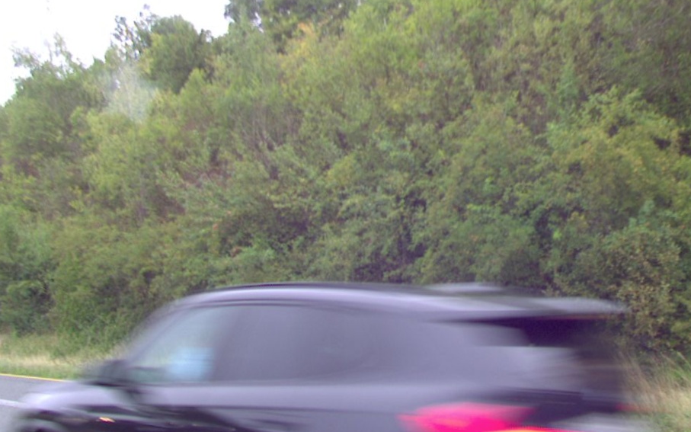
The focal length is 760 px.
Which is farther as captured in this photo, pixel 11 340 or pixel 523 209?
pixel 11 340

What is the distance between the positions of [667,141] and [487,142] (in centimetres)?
336

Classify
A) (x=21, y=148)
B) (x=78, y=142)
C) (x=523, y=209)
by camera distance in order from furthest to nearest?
1. (x=21, y=148)
2. (x=78, y=142)
3. (x=523, y=209)

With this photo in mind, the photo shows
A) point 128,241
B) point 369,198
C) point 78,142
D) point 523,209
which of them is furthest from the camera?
point 78,142

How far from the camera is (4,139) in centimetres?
4160

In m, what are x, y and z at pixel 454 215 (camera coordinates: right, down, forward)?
(2.05, 0.00, 14.12)

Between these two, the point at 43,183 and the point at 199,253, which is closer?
the point at 199,253

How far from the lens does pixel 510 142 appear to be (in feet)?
48.1

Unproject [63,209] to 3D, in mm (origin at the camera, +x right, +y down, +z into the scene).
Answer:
(-12223, -220, 34070)

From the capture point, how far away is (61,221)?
31178 mm

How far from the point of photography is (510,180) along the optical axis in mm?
14061

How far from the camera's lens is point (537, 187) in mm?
12420

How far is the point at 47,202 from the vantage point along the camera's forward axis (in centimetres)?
3821

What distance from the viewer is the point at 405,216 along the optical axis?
1668 cm

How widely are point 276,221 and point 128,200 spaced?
919 cm

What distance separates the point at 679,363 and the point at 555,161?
42.0ft

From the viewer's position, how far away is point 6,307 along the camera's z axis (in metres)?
29.1

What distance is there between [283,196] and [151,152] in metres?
9.37

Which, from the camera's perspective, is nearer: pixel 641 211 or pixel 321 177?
pixel 641 211

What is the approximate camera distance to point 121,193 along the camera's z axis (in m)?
28.0

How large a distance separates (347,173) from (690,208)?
7856mm

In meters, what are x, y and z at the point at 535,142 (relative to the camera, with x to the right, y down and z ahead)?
(3.65, -1.35, 14.61)

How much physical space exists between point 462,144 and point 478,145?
1543 mm
